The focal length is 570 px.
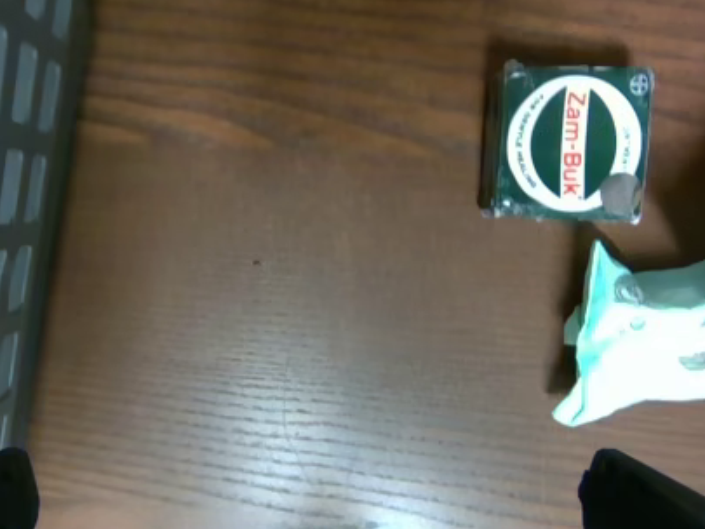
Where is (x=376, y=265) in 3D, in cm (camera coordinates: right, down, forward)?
(1.1, 0.1, 27.1)

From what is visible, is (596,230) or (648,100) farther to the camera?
(596,230)

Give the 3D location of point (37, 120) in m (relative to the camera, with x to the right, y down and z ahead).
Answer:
(-0.125, -0.057, 0.215)

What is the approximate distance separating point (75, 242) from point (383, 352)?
15.9 centimetres

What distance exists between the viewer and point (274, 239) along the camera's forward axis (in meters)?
0.268

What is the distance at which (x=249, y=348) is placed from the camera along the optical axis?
27.2 centimetres

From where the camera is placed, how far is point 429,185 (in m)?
0.269

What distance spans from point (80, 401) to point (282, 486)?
4.35 inches

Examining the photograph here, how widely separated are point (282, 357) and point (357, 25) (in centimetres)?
15.9

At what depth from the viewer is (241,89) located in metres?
0.263

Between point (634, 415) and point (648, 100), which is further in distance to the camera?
point (634, 415)

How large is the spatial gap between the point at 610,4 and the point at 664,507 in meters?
0.252

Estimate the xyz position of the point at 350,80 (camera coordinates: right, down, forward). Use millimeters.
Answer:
(-2, -84, 264)

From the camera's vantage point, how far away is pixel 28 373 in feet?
0.845

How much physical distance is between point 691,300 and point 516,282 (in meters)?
0.069

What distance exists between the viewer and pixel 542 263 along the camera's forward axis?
273mm

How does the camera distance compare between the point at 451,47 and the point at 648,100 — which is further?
the point at 451,47

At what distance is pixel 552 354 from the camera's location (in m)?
0.276

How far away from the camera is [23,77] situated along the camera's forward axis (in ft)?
0.645

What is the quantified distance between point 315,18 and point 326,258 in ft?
0.362

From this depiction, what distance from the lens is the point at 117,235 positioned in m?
0.266
